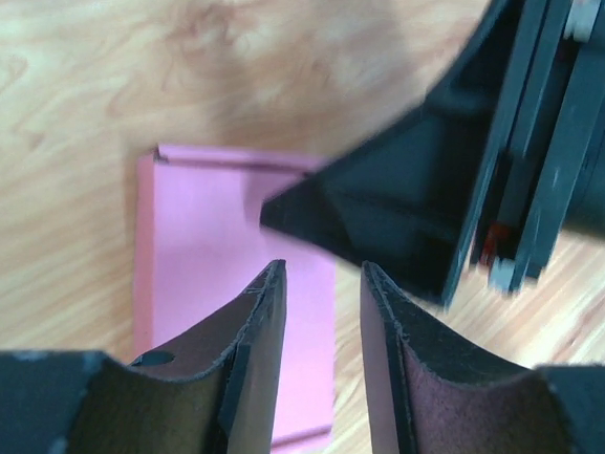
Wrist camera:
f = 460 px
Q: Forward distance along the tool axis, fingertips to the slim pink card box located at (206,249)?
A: ~2 cm
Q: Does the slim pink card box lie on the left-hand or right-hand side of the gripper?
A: left
